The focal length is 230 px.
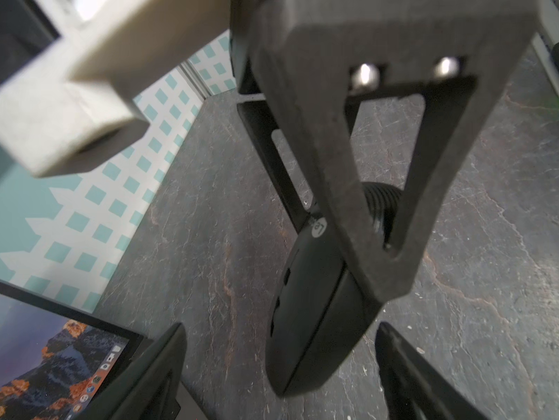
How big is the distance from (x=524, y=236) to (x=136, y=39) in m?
0.329

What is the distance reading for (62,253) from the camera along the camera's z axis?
1.475 feet

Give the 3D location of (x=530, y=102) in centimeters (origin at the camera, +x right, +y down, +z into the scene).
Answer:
(30.9, -12.4, 28.6)

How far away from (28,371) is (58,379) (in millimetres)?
33

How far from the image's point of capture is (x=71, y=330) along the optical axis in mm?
307

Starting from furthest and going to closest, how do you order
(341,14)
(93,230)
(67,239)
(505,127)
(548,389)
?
(93,230) → (67,239) → (505,127) → (548,389) → (341,14)

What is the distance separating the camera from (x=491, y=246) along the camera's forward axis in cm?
23.5

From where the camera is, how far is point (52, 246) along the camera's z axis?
0.437m

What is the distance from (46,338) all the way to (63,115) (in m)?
0.372

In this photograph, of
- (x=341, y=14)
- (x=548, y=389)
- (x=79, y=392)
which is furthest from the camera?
(x=79, y=392)

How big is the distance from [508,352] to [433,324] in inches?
2.07

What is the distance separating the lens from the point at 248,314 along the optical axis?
31.1cm

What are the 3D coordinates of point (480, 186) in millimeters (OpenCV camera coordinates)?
(228, -26, 266)

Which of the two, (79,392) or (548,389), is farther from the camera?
(79,392)

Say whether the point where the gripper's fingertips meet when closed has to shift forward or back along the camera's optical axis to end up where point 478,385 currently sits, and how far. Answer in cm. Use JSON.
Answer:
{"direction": "forward", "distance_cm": 9.8}

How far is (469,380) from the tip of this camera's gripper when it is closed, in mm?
206

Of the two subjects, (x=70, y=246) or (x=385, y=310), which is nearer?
(x=385, y=310)

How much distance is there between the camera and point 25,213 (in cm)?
40.8

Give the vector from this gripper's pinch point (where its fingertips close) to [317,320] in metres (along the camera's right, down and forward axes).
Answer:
(0.013, -0.012, -0.013)

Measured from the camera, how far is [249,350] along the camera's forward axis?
28.7 centimetres

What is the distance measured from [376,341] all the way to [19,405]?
0.430m

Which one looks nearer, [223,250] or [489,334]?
[489,334]

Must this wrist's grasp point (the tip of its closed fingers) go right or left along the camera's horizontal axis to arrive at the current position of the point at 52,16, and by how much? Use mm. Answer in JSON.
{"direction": "left", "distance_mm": 53}

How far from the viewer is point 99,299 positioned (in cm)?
50.0

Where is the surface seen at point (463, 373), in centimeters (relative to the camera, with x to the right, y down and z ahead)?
(15.5, 13.0, 20.2)

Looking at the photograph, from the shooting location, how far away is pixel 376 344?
96mm

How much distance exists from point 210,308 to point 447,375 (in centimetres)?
27.8
